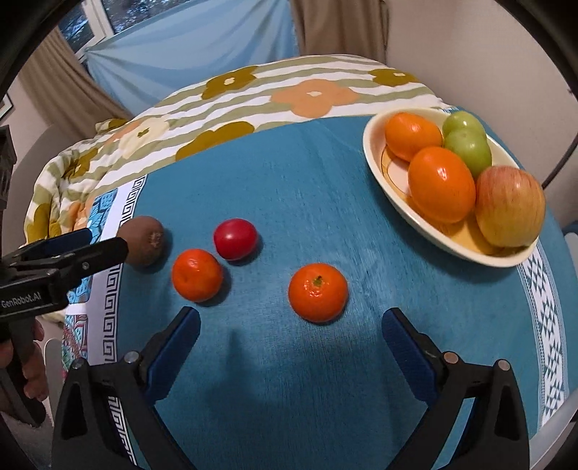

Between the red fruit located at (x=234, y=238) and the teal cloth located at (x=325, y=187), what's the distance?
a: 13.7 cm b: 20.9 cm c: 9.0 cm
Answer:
c
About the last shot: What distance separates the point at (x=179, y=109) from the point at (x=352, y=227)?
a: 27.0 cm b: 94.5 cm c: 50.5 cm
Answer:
b
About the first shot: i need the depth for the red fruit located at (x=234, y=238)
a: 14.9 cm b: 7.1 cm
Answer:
a
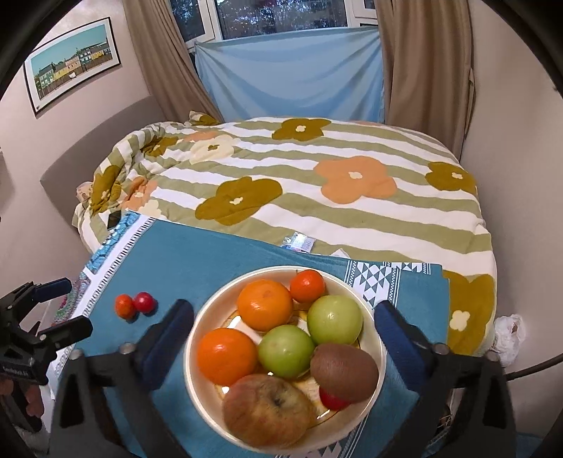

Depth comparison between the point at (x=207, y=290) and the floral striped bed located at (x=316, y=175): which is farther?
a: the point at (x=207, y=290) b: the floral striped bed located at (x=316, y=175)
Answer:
b
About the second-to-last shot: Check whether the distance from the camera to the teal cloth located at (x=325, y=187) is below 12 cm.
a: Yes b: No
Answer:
b
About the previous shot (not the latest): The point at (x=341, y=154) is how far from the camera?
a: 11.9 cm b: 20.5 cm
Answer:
b
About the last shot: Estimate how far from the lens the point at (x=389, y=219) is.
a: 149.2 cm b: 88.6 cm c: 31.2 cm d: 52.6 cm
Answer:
d
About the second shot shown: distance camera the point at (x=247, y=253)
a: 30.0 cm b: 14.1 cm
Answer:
a
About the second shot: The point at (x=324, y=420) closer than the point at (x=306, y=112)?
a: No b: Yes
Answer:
b
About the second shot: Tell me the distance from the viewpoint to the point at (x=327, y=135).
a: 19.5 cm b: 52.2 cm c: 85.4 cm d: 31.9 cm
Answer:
c
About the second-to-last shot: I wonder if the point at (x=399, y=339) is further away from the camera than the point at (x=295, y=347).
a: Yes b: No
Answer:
b
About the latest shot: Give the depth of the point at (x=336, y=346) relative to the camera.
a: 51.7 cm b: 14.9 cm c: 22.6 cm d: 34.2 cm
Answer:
b
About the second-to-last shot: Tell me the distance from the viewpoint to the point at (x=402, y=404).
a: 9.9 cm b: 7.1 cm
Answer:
a
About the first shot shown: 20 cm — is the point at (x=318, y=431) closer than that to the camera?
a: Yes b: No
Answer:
a
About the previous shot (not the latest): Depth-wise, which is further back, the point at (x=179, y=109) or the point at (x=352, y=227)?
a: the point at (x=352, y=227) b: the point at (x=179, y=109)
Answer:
b
